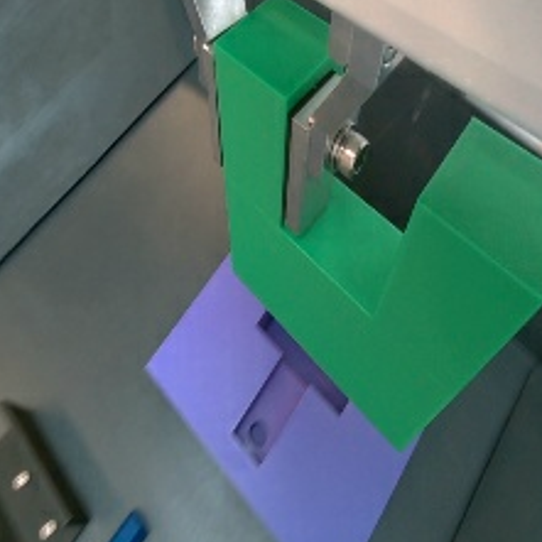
<question>Estimate, in the real 3D scene, the distance from the spot at (491, 423) to the spot at (447, 322).
(A) 9cm
(B) 37cm
(C) 18cm</question>
<answer>(B)</answer>
<question>How far is the spot at (447, 322) from me, looking through this camera?
(A) 72cm
(B) 38cm
(C) 11cm
(D) 20cm</question>
<answer>(C)</answer>
<question>the spot at (214, 479) or the spot at (74, 72) nearer to camera
(A) the spot at (214, 479)
(B) the spot at (74, 72)</question>
<answer>(A)</answer>
<question>farther from camera: the spot at (231, 3) or the spot at (383, 452)?
(A) the spot at (231, 3)
(B) the spot at (383, 452)</question>
<answer>(B)</answer>
